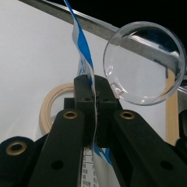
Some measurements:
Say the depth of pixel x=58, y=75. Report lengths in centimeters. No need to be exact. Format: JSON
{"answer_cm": 31}
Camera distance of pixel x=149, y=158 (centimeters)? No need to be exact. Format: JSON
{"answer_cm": 6}
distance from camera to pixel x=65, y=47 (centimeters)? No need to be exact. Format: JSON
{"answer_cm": 35}
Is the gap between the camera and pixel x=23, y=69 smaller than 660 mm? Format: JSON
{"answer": true}
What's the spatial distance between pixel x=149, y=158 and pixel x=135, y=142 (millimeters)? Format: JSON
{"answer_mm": 8}
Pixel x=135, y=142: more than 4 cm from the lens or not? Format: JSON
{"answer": true}
